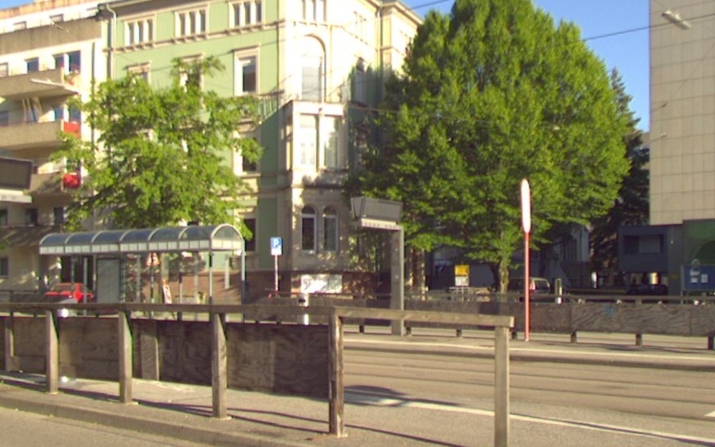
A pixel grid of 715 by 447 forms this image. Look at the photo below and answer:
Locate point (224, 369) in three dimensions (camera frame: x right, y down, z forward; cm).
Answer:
(-127, 135, 797)

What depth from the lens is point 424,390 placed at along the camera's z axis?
11497mm

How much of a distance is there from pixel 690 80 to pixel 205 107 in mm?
22917

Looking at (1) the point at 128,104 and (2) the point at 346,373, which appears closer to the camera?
(2) the point at 346,373

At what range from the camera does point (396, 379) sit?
12.8 m

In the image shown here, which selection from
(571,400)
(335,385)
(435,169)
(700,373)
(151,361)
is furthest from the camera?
(435,169)

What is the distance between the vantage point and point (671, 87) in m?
40.0

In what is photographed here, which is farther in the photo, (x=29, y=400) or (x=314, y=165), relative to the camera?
(x=314, y=165)

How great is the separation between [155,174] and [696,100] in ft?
79.6

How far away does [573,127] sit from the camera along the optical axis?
36.4 m

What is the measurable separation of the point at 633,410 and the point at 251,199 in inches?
1340

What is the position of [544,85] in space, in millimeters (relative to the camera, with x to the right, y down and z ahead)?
(7765, -5594, 36516)

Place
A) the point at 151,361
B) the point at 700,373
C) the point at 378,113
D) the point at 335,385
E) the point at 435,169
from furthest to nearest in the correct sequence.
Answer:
the point at 378,113, the point at 435,169, the point at 700,373, the point at 151,361, the point at 335,385

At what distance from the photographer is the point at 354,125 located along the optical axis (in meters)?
43.6

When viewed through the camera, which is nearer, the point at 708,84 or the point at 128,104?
the point at 128,104

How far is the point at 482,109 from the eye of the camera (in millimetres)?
34398

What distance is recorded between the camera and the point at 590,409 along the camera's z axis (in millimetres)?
8736

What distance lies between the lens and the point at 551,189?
3630cm

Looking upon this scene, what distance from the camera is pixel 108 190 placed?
39.1m

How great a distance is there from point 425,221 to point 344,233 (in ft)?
17.2

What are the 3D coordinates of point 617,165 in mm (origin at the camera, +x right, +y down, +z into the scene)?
(11617, -2512, 39268)

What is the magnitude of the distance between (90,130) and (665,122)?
26.1 metres

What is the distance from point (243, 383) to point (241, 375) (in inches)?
5.1
